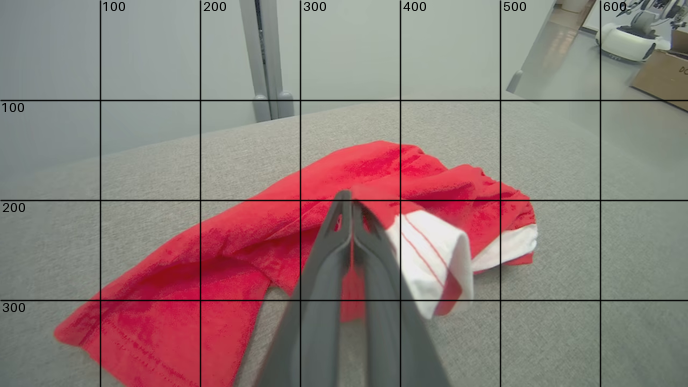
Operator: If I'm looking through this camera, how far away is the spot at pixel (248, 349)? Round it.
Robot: Approximately 0.16 m.
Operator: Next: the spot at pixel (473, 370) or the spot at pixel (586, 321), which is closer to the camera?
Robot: The spot at pixel (473, 370) is closest.
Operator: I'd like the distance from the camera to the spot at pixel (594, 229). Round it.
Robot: 0.27 m from the camera.
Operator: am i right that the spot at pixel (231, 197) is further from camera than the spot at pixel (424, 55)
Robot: Nope.
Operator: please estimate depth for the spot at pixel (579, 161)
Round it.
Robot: Maybe 0.36 m.
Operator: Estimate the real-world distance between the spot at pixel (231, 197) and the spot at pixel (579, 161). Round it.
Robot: Close to 0.46 m.
